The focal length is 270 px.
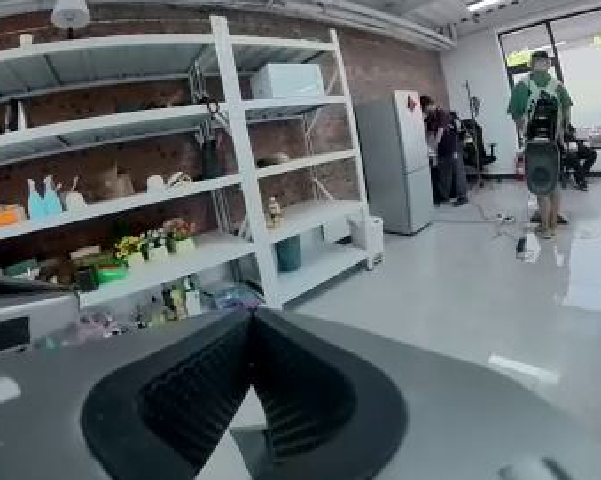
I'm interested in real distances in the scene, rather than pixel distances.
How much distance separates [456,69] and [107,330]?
581.5 cm

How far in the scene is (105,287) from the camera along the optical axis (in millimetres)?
1066

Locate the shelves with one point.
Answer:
(137, 185)

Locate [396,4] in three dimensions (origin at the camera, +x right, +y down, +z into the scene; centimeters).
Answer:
(138.5, -294.6, 261.7)

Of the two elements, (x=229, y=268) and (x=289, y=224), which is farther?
(x=229, y=268)

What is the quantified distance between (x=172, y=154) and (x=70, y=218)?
3.008ft

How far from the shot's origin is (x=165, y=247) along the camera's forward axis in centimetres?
139.7

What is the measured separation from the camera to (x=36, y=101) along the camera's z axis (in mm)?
1024

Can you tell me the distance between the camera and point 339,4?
1908 millimetres

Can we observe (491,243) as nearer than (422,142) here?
Yes

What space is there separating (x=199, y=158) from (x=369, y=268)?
1561 mm

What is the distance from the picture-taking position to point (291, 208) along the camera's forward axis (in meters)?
2.159

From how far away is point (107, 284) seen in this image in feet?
3.607

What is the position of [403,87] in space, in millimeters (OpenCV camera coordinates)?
(1478, -2011, 3233)

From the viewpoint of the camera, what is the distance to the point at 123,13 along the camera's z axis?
3.938 feet

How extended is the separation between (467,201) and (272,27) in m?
3.173

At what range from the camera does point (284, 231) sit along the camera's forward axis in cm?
161.5

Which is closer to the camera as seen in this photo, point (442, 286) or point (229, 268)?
point (442, 286)
